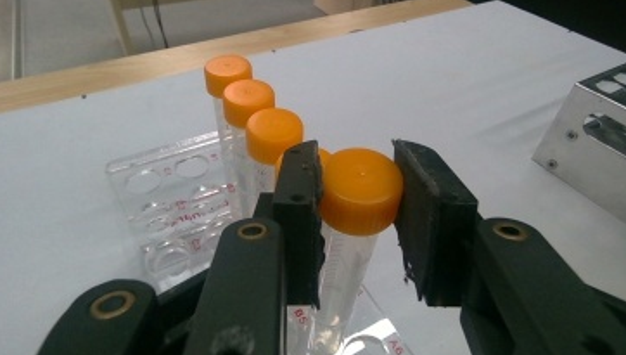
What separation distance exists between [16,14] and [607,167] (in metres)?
2.794

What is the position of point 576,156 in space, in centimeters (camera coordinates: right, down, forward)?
(20.0, -1.6, 27.9)

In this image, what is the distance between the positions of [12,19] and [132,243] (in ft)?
8.373

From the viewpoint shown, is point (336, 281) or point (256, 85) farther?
point (256, 85)

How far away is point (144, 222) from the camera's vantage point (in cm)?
16.8

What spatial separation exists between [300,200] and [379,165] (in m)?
0.032

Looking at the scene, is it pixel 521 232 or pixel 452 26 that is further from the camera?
pixel 452 26

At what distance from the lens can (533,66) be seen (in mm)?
429

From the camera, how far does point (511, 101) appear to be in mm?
376

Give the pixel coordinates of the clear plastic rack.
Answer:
(166, 212)

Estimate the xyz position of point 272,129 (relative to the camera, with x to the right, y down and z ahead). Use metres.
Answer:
(-0.014, -0.017, 0.133)

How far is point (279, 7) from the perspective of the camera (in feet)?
7.529

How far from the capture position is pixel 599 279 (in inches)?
9.17

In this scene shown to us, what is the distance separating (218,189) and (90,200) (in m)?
0.137

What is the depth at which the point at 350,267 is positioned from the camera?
0.104m

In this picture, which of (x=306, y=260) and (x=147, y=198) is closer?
(x=306, y=260)

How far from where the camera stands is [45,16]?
2.112 meters

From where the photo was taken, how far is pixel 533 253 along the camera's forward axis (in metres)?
0.065
